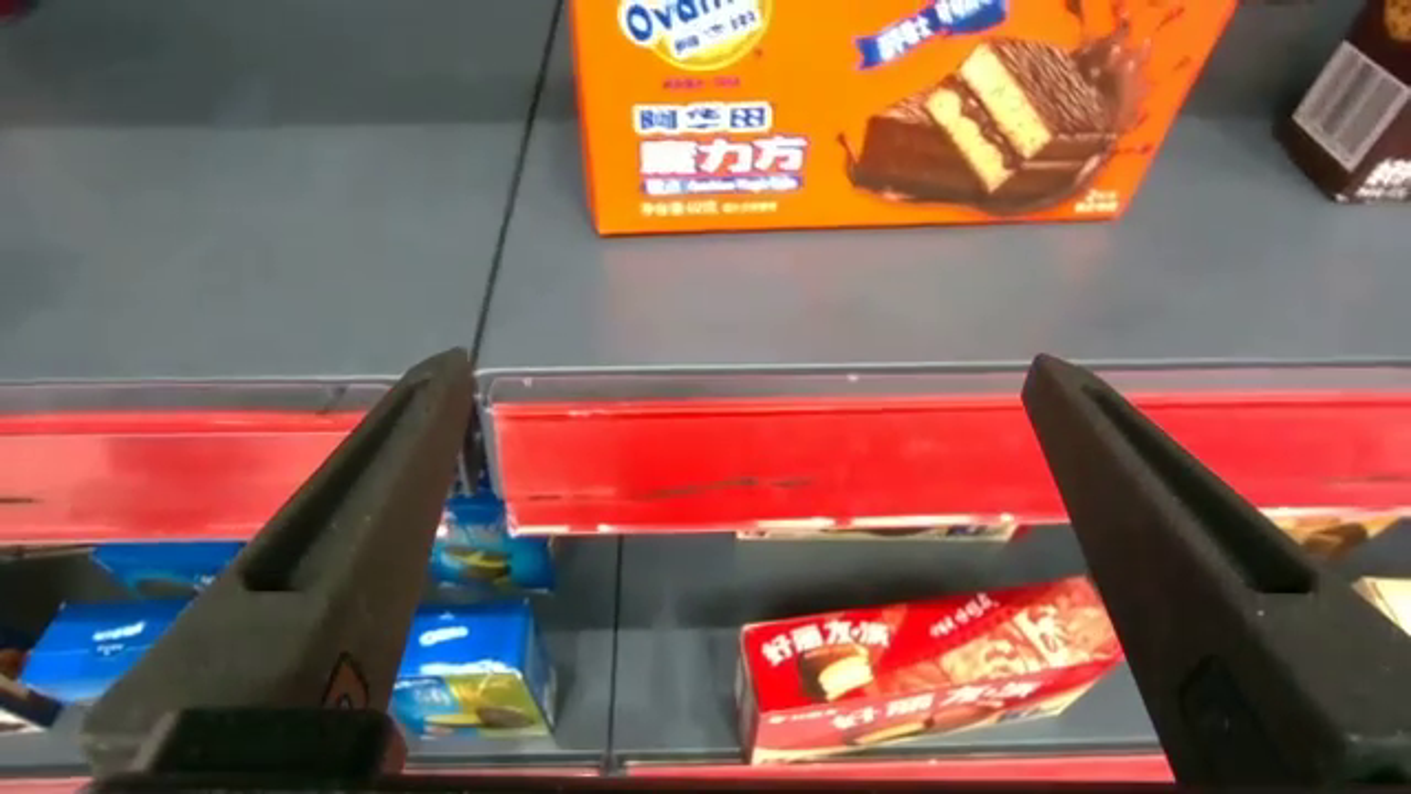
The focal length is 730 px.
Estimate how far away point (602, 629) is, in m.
0.574
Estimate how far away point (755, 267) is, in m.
0.232
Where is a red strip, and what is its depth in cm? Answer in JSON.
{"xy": [750, 451], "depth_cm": 20.7}
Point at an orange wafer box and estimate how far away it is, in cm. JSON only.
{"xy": [880, 100], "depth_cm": 21.1}
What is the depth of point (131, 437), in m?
0.201
